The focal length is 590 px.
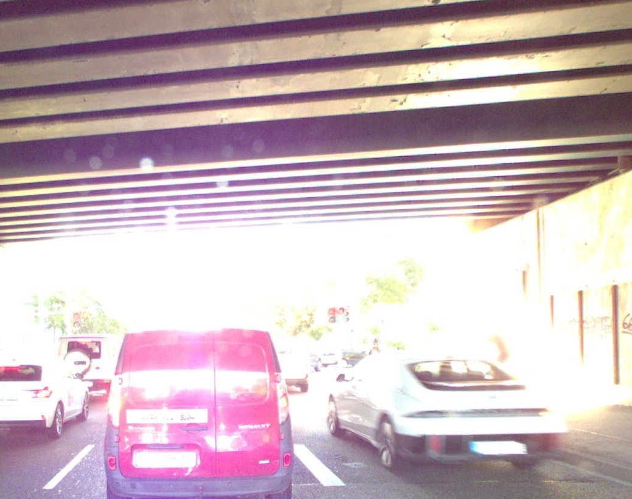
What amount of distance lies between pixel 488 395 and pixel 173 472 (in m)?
3.67

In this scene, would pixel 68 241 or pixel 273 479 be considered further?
pixel 68 241

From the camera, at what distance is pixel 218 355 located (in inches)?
200

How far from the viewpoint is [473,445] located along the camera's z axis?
636 centimetres

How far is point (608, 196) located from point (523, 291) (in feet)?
11.3

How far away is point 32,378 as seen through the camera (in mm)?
9054

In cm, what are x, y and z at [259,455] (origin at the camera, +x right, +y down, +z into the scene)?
(-52, 179, 498)

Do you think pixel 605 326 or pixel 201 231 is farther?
pixel 201 231

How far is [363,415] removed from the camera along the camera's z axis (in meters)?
8.53

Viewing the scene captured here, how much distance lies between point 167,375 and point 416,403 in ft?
10.5

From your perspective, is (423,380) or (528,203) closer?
(423,380)

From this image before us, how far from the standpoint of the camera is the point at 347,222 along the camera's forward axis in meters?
19.3

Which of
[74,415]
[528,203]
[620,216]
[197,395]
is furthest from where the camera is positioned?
[528,203]

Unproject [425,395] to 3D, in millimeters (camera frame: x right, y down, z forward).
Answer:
(1172, 1674, 6955)

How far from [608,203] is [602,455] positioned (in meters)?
7.34

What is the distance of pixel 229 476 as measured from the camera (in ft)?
15.9

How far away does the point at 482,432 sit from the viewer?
6479 millimetres

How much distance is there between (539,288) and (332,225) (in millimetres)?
6295

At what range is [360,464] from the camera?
296 inches

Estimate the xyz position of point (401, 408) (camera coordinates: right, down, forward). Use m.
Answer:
(0.93, 1.87, 7.10)

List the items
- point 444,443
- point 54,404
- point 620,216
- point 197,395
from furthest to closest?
point 620,216, point 54,404, point 444,443, point 197,395

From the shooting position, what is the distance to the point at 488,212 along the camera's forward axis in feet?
64.8

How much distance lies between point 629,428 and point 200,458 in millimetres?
7583
